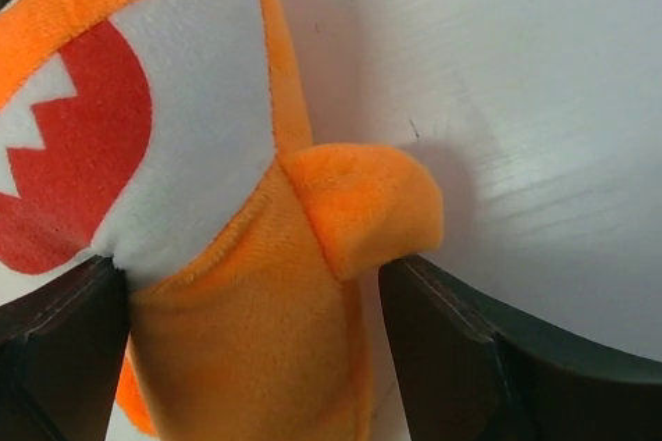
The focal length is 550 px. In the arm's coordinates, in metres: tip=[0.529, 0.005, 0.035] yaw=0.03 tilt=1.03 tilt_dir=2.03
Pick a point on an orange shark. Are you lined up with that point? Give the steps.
Orange shark: pixel (105, 85)
Spot straight below the gripper: (247, 253)
Offset right in the image ~ 0.003 m
Offset up in the image ~ 0.037 m
Image right, in the arm's axes = (cos(yaw), sin(yaw)) = (cos(0.03), sin(0.03)) = (1.000, 0.030)
Image up, in the arm's axes = (-sin(yaw), cos(yaw)) = (-0.030, 1.000)
Move = offset right * image right + offset up * image up = 0.003 * (1.000, 0.030) + 0.037 * (-0.030, 1.000) = (0.002, 0.037) m
Target = tip + move = (0.529, 0.005) + (0.002, 0.037) = (0.531, 0.042) m
Distance to move = sqrt(0.002**2 + 0.037**2) = 0.037 m
Lined up (within 0.02 m)? 0.037 >= 0.02, so no
